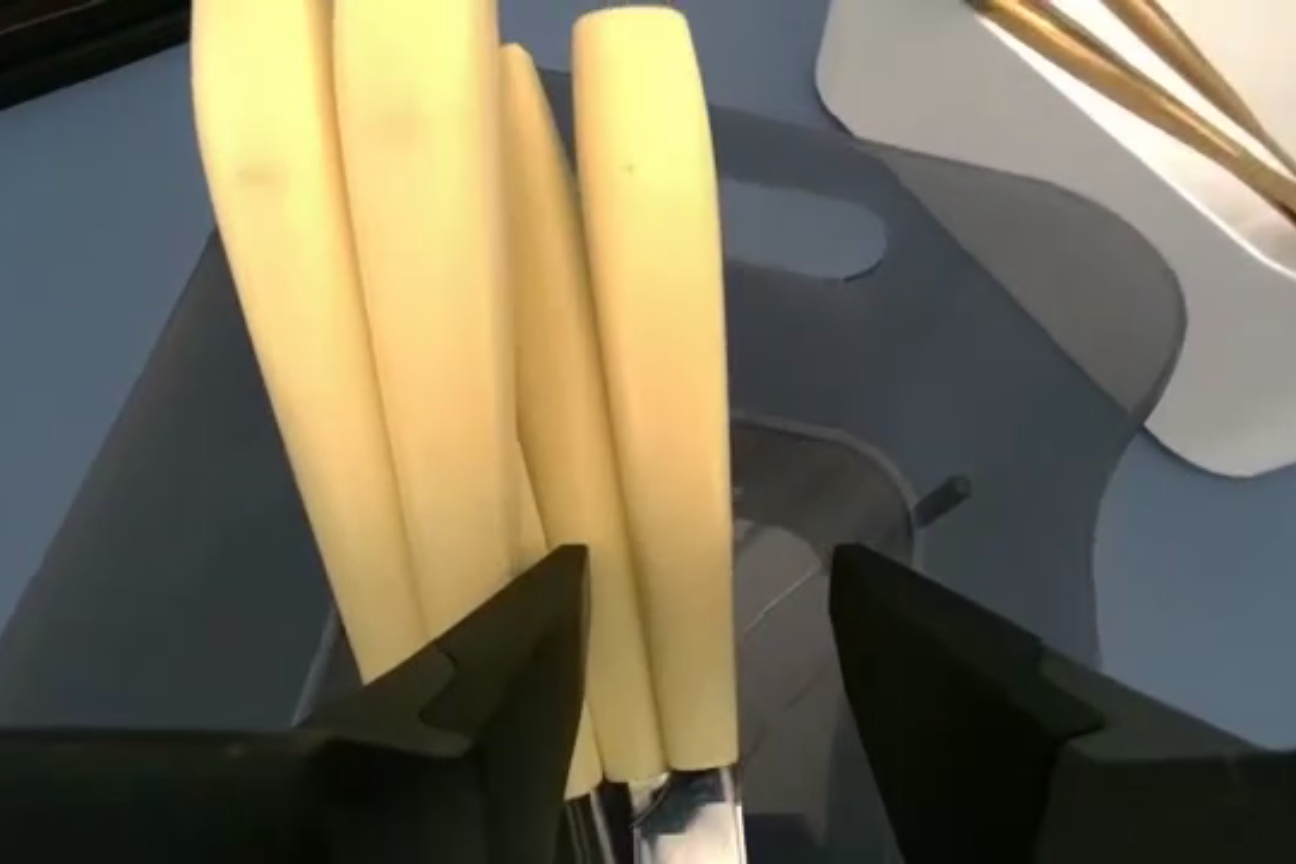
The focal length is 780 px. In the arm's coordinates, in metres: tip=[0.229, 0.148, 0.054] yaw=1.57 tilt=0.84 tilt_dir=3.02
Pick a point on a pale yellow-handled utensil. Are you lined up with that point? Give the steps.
Pale yellow-handled utensil: at (262, 97)
Spot straight below the gripper: (707, 575)
Gap right in the image: about -0.059 m
Gap up in the image: about 0.043 m
Image right, in the arm's axes = (cos(yaw), sin(yaw)) = (cos(1.57), sin(1.57)) = (0.001, 1.000)
Image up, in the arm's axes = (-sin(yaw), cos(yaw)) = (-1.000, 0.001)
Move = gap right * image right + gap up * image up = -0.059 * (0.001, 1.000) + 0.043 * (-1.000, 0.001) = (-0.043, -0.059) m
Target = tip + move = (0.229, 0.148) + (-0.043, -0.059) = (0.186, 0.089) m
Length of the move = sqrt((-0.043)^2 + (-0.059)^2) = 0.073 m
Lined up (within 0.02 m)? 0.073 >= 0.02, so no
